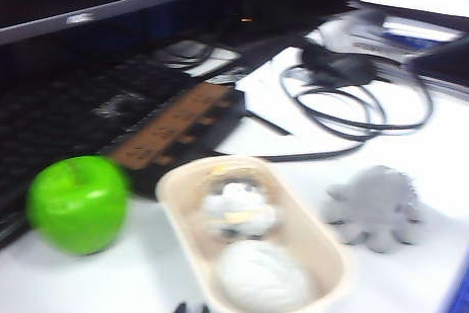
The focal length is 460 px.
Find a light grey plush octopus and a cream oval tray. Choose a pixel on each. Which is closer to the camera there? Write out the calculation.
Light grey plush octopus: at (373, 206), depth ≈ 41.4 cm
Cream oval tray: at (330, 247), depth ≈ 35.9 cm
Compare the depths: 35.9 < 41.4
Closer to the camera: cream oval tray
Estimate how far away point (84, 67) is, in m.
0.605
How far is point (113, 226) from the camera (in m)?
0.387
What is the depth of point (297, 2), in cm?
83.4
